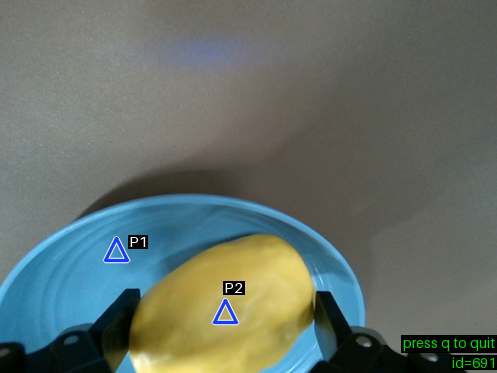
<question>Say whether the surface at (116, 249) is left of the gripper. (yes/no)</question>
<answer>Yes</answer>
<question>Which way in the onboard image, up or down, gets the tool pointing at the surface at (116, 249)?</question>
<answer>Up</answer>
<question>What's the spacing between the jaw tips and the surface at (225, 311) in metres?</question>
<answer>~0.037 m</answer>
